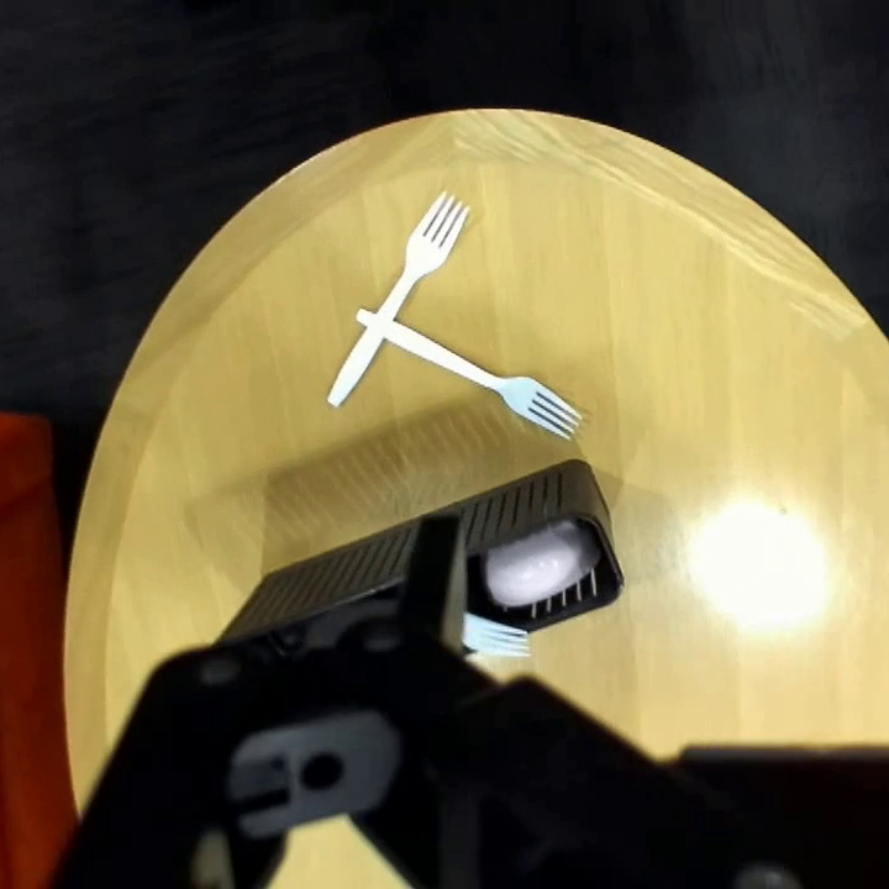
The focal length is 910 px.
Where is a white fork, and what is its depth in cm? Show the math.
Pixel: (530, 396)
Edge pixels: (378, 316), (577, 425)
Size in pixels = sqrt((577 - 378)^2 + (425 - 316)^2) = 227 px
Real size ≈ 15.5 cm
Depth = focal length * real size / size in pixels = 910 * 15.5 / 227 = 62.1 cm
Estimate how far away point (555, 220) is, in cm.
59.0
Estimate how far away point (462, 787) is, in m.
0.092
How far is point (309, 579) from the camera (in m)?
0.587
